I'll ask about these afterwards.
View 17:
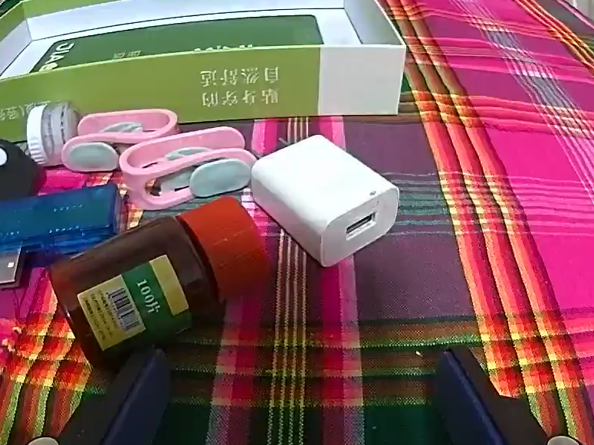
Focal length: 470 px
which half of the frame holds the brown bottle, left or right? left
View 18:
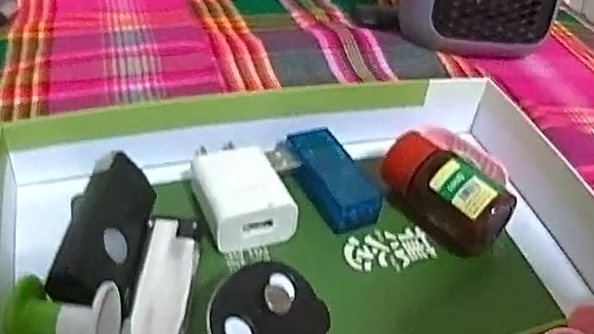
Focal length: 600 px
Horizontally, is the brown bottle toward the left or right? right
